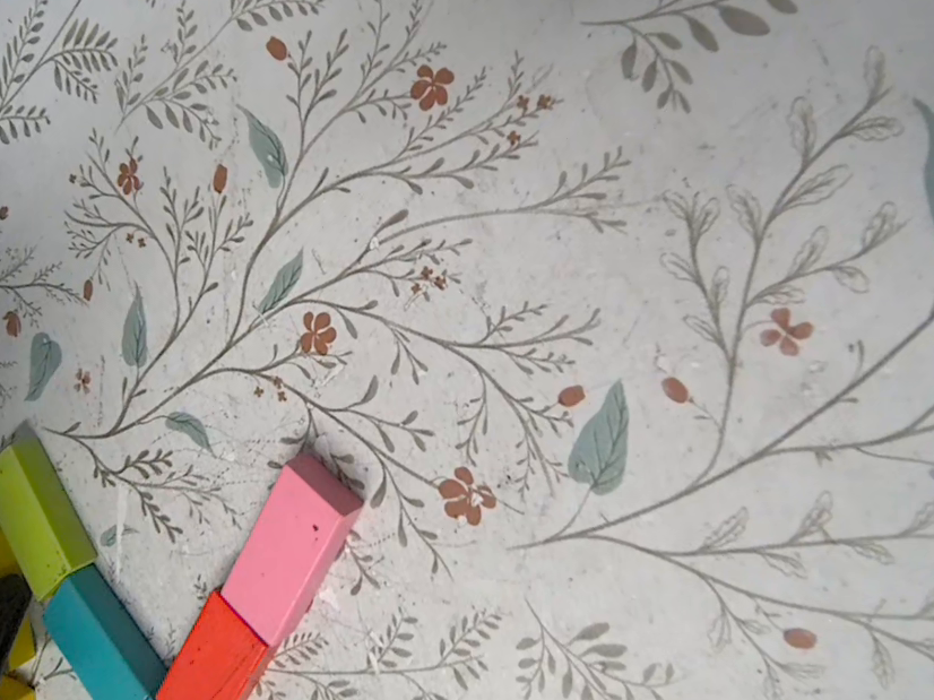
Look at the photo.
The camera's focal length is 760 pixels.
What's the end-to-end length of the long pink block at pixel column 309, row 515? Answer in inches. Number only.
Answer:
2.5
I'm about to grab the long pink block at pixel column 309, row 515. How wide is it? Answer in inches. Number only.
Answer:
1.2
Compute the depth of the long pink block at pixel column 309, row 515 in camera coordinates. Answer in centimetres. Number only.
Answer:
26.6
